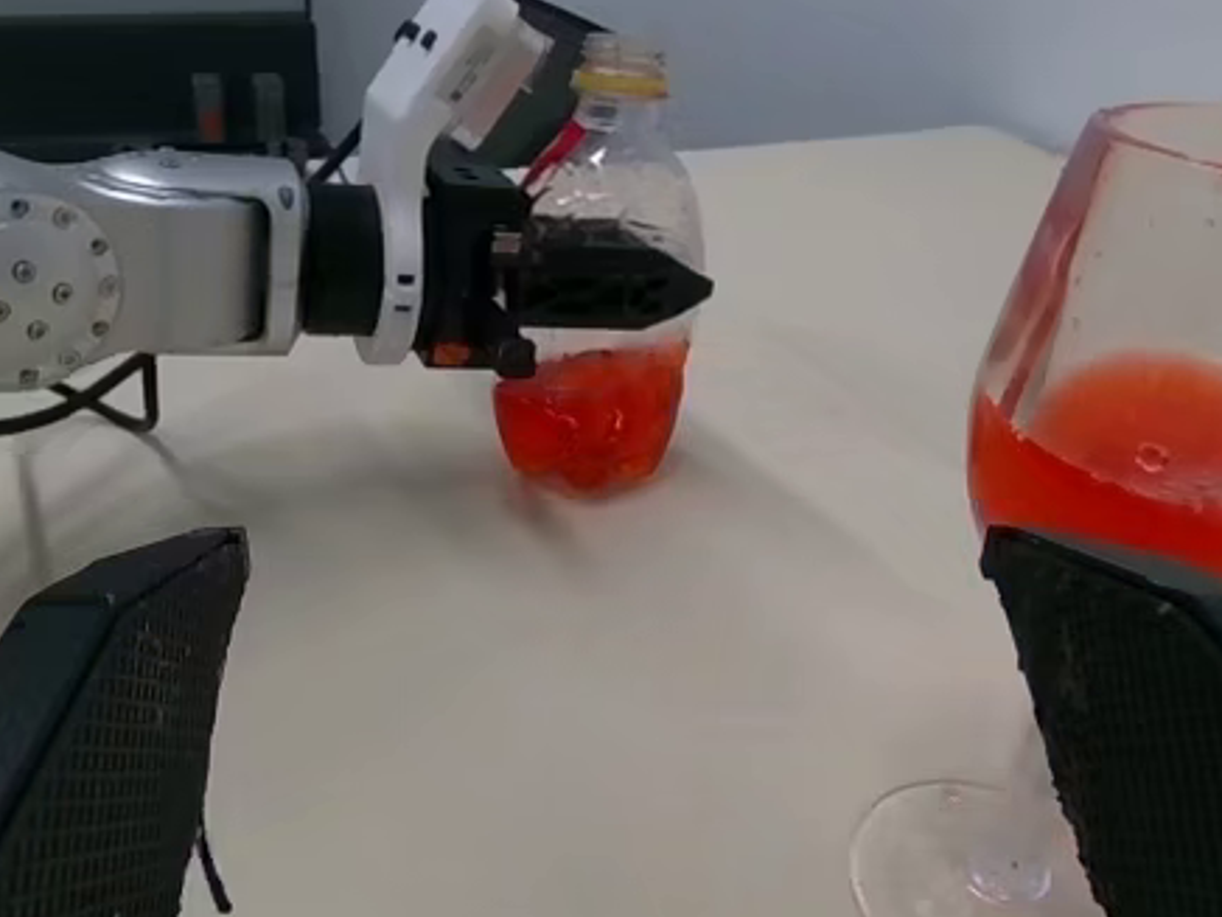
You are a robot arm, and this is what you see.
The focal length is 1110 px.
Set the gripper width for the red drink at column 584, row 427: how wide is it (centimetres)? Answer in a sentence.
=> The red drink at column 584, row 427 is roughly 6.3 cm across.
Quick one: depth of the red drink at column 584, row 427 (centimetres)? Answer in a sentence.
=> Seen from the camera, the red drink at column 584, row 427 lies at a depth of 39.0 cm.
